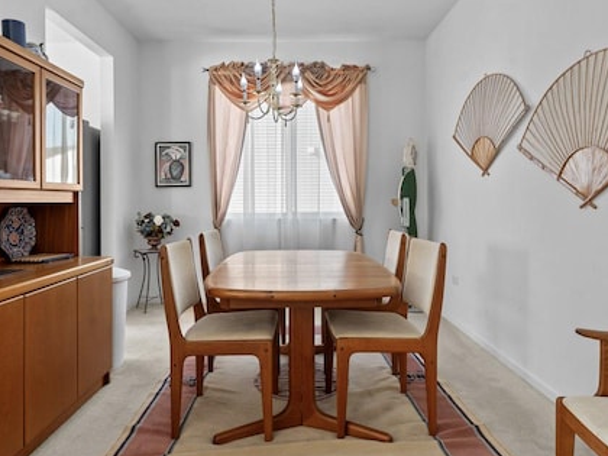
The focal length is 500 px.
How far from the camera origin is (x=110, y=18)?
13.9 ft

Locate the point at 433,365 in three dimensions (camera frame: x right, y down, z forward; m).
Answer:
(0.56, 0.59, 2.20)

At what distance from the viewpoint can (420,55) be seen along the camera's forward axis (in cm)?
507

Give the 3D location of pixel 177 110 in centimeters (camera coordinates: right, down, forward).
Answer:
(-129, -120, 500)

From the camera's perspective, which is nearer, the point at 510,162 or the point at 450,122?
the point at 510,162

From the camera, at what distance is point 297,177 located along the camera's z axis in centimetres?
507

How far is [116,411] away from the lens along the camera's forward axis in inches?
98.4

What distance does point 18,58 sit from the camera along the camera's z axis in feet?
7.04

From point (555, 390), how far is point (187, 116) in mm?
3949

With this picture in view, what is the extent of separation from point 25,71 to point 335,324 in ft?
6.06

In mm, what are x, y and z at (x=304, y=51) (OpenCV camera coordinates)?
(5, -1790, 4994)

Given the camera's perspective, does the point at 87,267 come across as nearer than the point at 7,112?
No

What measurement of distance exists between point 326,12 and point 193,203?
2228mm

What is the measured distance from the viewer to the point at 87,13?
3.78 metres

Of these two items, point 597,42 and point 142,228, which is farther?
point 142,228

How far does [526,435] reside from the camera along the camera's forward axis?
7.43 ft

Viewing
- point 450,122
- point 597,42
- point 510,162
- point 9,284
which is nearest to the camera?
point 9,284

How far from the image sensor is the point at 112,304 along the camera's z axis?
295 centimetres

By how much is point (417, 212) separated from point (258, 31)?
7.78 feet

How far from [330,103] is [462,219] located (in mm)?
1753

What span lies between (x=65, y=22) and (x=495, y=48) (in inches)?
118

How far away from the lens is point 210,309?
2688 mm

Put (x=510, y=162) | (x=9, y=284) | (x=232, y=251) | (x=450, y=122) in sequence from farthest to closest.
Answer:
(x=232, y=251)
(x=450, y=122)
(x=510, y=162)
(x=9, y=284)
